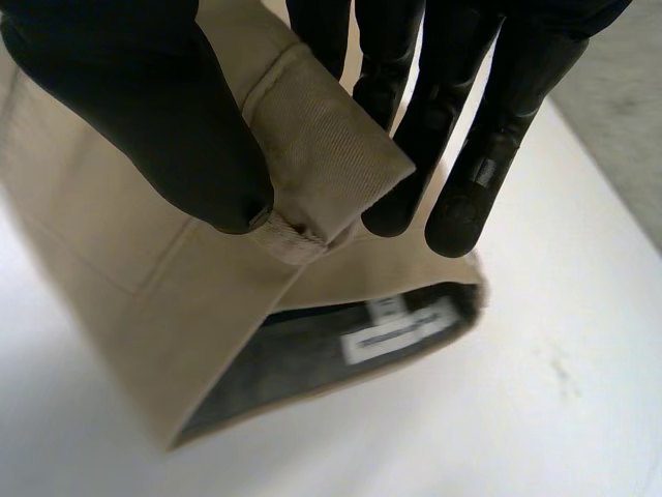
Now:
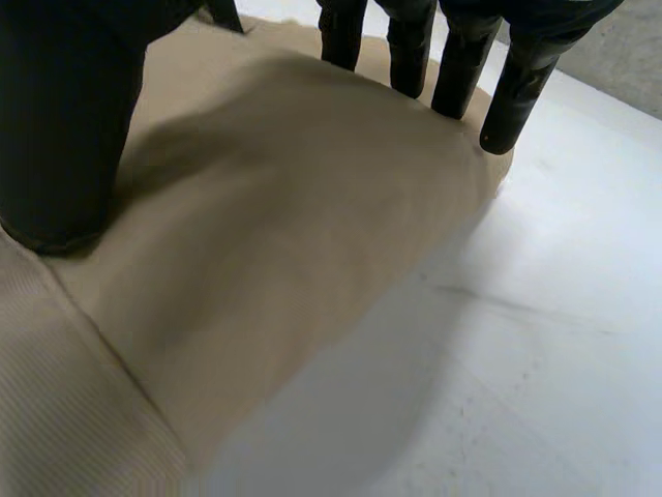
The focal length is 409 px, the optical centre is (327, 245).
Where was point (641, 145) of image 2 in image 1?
[544, 161]
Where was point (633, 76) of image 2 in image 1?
[579, 102]
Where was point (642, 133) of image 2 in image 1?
[555, 151]
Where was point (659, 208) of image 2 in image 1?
[513, 208]
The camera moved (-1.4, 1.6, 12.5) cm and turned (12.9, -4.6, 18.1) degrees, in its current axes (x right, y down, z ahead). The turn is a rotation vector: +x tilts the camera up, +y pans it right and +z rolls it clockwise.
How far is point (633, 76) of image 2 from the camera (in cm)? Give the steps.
Match in image 1: (579, 102)
Lens distortion: small
Corrected for the turn = (579, 102) rotated by (-12.9, 4.6, -18.1) degrees = (563, 121)
Disparity in x = 563 − 633 = -70 px
Pixels from centre = 563 − 327 = 236 px
Depth = (focal length × move right − pixels from centre × move ahead) / disparity = (409 × (-1.4) − 236 × 12.5) / (-70) = (-572.6 − 2950) / (-70) = -3522.6 / (-70) = 50.3 cm
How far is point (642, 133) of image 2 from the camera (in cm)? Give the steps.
Match in image 1: (555, 151)
Lens distortion: small
Corrected for the turn = (555, 151) rotated by (-12.9, 4.6, -18.1) degrees = (561, 170)
Disparity in x = 561 − 642 = -81 px
Pixels from centre = 561 − 327 = 234 px
Depth = (focal length × move right − pixels from centre × move ahead) / disparity = (409 × (-1.4) − 234 × 12.5) / (-81) = (-572.6 − 2925) / (-81) = -3497.6 / (-81) = 43.2 cm
